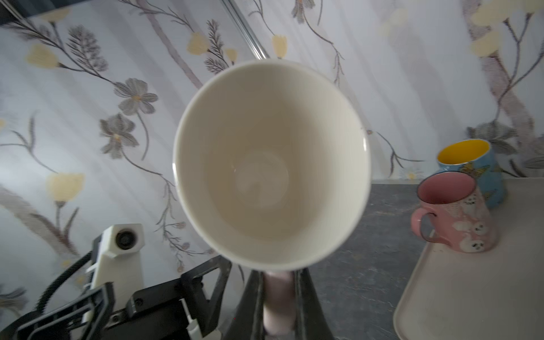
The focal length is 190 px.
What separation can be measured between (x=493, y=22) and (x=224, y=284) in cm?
57.2

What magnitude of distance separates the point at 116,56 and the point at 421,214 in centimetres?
86.0

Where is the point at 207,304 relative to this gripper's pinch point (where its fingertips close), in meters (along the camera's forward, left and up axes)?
(0.121, 0.080, -0.098)

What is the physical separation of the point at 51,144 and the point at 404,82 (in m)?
0.917

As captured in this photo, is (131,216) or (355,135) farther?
(131,216)

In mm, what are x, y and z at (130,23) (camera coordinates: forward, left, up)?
(587, 456, 400)

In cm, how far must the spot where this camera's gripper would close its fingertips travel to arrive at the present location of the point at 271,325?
2.0

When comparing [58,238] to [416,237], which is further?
[58,238]

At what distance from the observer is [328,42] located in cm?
56.6

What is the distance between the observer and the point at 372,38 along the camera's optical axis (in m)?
0.479

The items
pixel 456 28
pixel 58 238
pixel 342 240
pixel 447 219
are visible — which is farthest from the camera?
pixel 58 238

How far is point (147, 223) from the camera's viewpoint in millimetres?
580

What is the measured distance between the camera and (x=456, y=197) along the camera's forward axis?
35.2 centimetres

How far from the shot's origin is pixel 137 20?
23.42 inches

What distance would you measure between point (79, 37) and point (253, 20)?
0.521m

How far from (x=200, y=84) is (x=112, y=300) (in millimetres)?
669

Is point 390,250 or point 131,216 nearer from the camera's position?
point 390,250

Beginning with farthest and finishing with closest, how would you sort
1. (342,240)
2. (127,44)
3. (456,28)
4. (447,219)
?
(127,44), (456,28), (447,219), (342,240)

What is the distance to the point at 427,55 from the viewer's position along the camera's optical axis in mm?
422

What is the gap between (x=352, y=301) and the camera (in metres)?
0.411

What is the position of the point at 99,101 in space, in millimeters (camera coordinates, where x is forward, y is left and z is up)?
(547, 515, 165)

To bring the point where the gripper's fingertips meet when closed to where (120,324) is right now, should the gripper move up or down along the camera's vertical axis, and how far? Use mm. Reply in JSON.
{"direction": "down", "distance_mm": 90}

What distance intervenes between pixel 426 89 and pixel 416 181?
10.52 inches

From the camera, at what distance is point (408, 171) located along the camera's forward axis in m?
0.617

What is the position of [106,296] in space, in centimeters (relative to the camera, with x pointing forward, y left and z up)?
(12.1, 10.9, -7.9)

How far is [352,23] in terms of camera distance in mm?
493

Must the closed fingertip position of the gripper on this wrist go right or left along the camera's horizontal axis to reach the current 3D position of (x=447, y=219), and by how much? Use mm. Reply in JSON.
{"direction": "right", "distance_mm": 290}
